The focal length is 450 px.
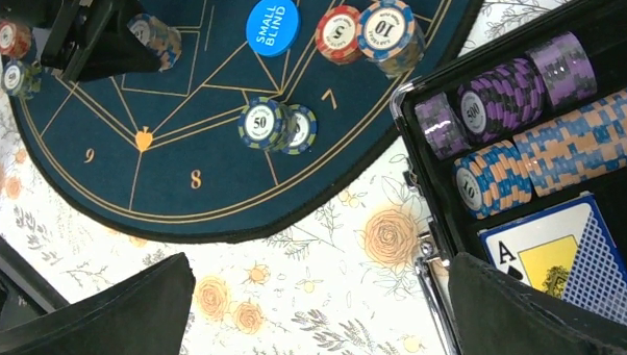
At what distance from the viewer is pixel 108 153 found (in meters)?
0.462

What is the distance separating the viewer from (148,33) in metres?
0.405

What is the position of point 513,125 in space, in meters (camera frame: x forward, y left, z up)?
(0.266, -0.119, 0.031)

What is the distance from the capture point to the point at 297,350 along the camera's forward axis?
35.1 cm

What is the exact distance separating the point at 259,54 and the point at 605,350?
355mm

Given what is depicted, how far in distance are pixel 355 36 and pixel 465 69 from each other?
0.078m

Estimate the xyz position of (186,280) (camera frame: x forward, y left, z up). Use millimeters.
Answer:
(142, 40, -33)

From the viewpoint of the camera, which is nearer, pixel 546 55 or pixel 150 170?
pixel 546 55

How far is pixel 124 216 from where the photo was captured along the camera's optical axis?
444mm

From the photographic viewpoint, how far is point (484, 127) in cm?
27.5

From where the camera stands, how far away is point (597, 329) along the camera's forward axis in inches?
3.13

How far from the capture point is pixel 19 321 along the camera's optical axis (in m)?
0.513

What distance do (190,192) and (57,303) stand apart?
22.7 centimetres

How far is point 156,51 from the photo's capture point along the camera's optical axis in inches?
16.09

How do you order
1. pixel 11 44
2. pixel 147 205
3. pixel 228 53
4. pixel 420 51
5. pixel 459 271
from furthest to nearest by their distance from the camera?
pixel 11 44 → pixel 147 205 → pixel 228 53 → pixel 420 51 → pixel 459 271

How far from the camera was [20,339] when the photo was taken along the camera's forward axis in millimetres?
77

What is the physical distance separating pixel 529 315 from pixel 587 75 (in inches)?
7.98

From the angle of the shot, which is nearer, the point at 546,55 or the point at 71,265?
the point at 546,55

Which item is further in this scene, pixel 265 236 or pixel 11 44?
pixel 11 44

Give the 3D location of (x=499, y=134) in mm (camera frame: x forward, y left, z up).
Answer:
(272, -112, 26)

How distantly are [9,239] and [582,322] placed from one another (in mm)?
615

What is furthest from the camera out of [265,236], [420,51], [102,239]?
[102,239]

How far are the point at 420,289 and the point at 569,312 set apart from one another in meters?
0.231
